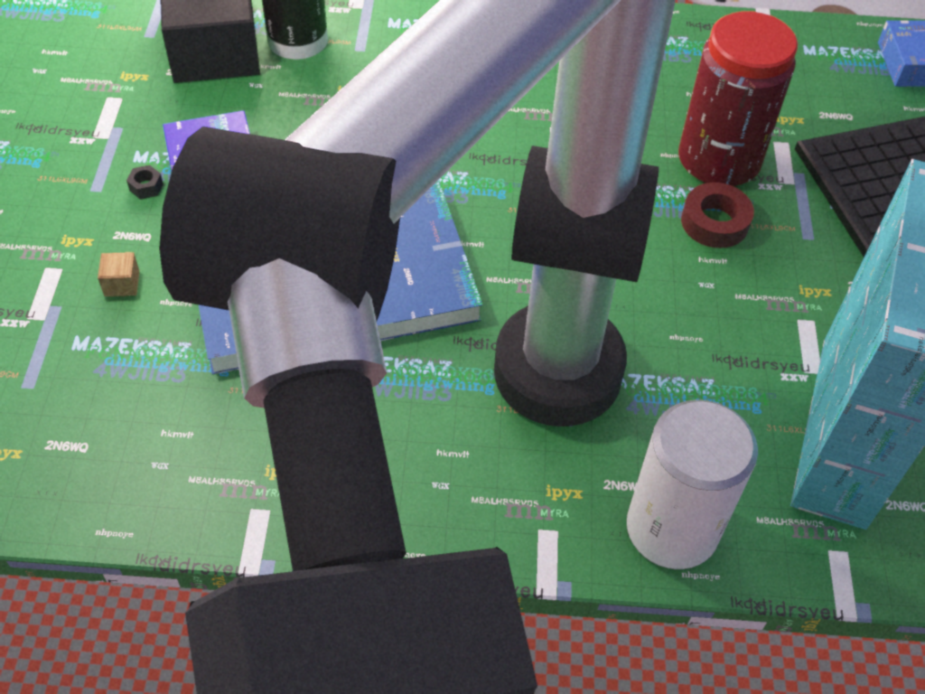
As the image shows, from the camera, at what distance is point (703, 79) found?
0.942m

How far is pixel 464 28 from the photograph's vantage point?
502 millimetres

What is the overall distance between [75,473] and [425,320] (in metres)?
0.286

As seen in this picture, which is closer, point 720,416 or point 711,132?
point 720,416

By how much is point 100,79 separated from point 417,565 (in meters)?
0.790

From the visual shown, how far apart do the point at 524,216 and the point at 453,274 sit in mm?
216

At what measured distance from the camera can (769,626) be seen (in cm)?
79.6

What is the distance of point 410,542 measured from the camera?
0.803m

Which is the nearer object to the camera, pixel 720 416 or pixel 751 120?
pixel 720 416

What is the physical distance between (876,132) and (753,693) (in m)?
0.798

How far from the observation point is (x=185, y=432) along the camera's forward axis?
85.0 cm

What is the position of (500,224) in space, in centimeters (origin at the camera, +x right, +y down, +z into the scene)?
(3.3, -10.5, 98.0)

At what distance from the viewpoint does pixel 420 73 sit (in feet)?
1.606

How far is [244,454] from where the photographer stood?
2.758 ft

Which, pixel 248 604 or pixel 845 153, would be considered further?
pixel 845 153

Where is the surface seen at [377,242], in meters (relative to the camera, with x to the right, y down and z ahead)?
(-0.035, -0.043, 0.471)

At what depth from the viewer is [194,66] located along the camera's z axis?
1058mm
